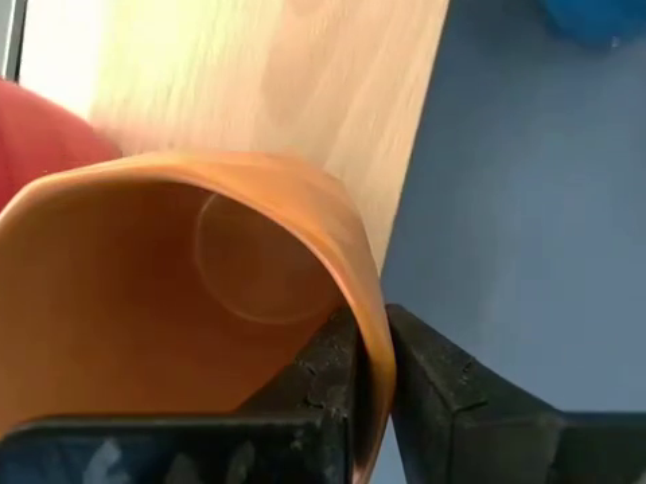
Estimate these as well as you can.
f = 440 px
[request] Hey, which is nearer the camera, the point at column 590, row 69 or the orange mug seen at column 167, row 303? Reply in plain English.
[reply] I'd say the orange mug seen at column 167, row 303.
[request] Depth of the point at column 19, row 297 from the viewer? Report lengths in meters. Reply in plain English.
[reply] Maybe 0.100 m.
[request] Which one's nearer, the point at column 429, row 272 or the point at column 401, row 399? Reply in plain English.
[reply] The nearer one is the point at column 401, row 399.
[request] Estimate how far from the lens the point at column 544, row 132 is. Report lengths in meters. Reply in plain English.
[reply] I'd estimate 0.207 m.
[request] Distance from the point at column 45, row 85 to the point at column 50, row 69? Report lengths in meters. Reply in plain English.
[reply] 0.008 m
